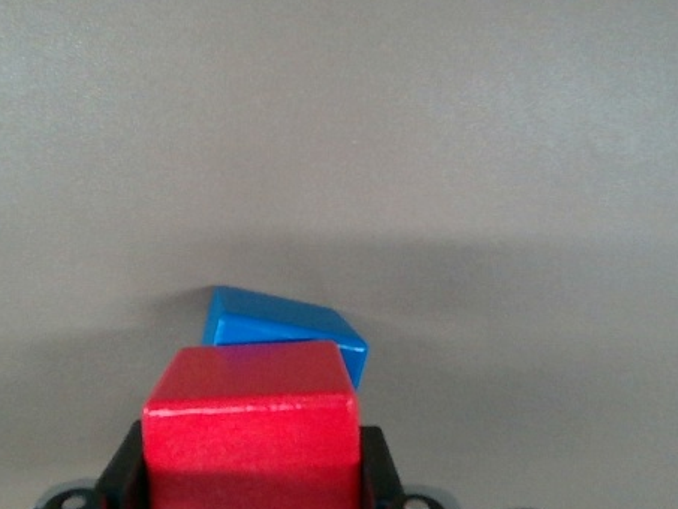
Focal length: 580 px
- From where the camera sits, does the spot at x=523, y=482 lie nearer than the spot at x=277, y=213?
- no
- Work out how far the spot at x=496, y=83 is from the camera's viewpoint. I need it in millimetres.
- 235 millimeters
- Find the blue block. Give the pixel, then the depth in millimetres. Answer n/a if you can't see it.
- x=283, y=328, 189 millimeters
- Point to the red block, then give the depth in millimetres. Answer n/a if you can't see it.
- x=253, y=482, 137 millimeters
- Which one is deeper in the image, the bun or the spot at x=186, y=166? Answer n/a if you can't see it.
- n/a
